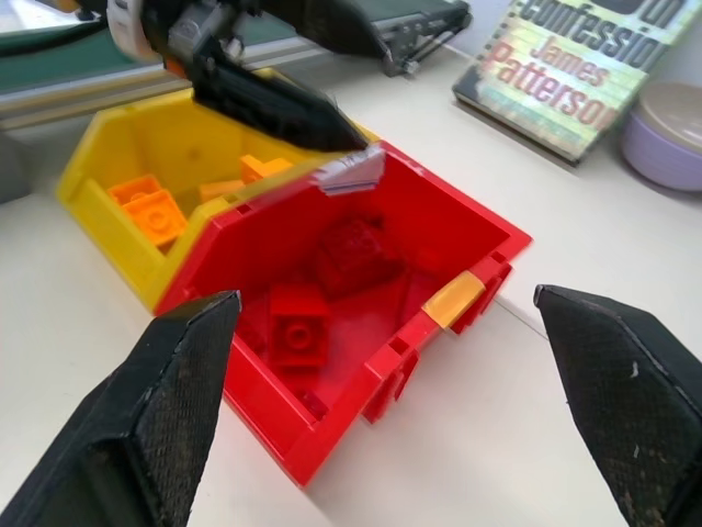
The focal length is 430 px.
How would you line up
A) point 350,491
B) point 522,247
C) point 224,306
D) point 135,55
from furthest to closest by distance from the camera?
1. point 522,247
2. point 350,491
3. point 135,55
4. point 224,306

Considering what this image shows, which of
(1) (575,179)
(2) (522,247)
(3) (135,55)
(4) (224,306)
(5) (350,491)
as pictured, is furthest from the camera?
(1) (575,179)

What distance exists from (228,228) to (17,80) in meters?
0.20

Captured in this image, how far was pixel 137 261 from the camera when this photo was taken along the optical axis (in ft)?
0.78

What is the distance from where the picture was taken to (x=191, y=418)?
0.239ft

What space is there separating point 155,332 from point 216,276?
155 millimetres

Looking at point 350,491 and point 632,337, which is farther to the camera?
point 350,491

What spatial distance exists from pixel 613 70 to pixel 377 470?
467 mm

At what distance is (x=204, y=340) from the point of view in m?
0.08

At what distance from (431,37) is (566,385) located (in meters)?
0.57

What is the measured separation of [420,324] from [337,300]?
10.0 cm

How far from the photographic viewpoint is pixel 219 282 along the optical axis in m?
0.23

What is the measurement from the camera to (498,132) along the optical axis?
0.51m

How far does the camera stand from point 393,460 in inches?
8.79

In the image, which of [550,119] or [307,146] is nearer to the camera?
[307,146]

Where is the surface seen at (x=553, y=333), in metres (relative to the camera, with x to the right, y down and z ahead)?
(0.047, 0.015, 0.096)

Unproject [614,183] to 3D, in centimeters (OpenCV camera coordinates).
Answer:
(29.9, -9.0, 47.5)

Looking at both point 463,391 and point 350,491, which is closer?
point 350,491

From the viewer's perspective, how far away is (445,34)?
57.4 centimetres

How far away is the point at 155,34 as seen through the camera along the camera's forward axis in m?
0.17

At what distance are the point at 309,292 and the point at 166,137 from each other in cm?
14.5

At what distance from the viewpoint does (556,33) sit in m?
0.47

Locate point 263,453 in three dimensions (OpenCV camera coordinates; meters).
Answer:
(-0.041, 0.094, 0.214)
